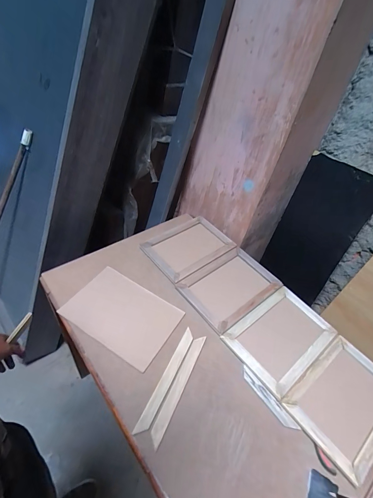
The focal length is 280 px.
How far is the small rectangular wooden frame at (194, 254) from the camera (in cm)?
98.7
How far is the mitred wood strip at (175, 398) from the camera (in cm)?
68.3
